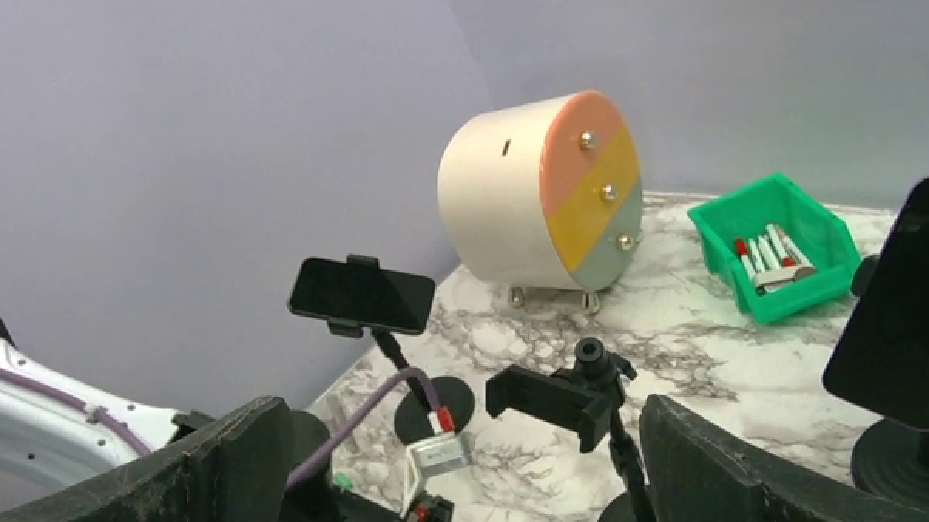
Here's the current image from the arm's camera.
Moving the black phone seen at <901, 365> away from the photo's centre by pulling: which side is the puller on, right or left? right
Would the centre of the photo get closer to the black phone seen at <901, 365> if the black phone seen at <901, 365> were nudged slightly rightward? no
